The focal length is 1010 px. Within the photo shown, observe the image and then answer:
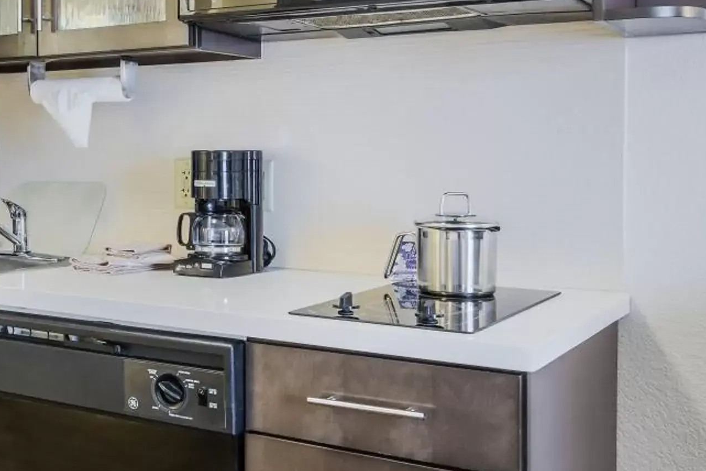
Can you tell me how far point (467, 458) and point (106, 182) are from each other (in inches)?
59.9

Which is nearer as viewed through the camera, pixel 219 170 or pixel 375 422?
pixel 375 422

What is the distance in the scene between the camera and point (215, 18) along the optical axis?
2.10 m

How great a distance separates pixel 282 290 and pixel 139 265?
1.59ft

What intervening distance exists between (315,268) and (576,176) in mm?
637

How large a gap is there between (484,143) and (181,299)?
0.75 metres

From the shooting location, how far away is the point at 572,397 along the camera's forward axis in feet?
5.77

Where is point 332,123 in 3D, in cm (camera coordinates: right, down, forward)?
(-5, -26, 237)

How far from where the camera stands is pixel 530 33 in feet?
7.09

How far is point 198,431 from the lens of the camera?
177 cm

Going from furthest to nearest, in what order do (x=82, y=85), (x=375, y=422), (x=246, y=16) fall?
(x=82, y=85), (x=246, y=16), (x=375, y=422)

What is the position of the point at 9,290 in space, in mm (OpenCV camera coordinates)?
(-716, 115, 2023)

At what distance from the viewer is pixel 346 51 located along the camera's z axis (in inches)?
92.4

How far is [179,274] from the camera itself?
2269 millimetres

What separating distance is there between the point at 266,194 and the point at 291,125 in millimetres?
179

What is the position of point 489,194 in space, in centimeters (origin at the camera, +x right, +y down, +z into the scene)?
(28, -9, 221)

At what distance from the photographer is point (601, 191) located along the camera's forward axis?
2130mm

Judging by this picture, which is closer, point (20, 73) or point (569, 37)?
point (569, 37)

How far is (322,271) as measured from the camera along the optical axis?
2.40 m

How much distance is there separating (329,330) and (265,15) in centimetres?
73

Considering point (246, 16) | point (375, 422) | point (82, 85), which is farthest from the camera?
point (82, 85)

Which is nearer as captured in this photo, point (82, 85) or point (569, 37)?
point (569, 37)

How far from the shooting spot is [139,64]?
259 cm
